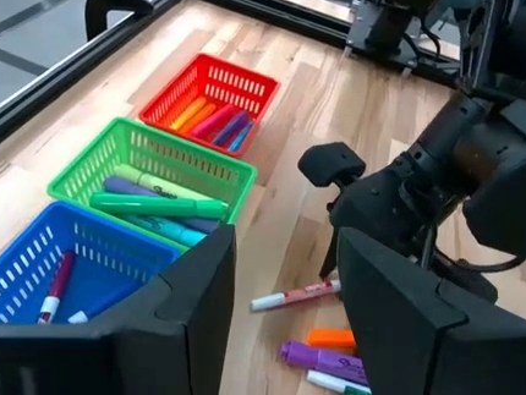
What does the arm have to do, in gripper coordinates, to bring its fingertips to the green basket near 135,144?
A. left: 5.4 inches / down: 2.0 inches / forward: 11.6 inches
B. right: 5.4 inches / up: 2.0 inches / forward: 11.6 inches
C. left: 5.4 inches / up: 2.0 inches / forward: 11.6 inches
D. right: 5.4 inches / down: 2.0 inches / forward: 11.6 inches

A

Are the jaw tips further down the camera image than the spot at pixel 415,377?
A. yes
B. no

B

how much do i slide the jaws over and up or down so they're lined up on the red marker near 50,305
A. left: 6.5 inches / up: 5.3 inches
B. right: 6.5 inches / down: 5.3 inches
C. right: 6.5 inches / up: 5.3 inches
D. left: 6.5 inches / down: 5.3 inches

D

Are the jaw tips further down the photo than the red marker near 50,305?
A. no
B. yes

A

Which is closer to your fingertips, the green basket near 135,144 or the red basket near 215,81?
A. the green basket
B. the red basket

A

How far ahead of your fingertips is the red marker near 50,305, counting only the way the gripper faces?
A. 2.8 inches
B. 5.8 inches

B

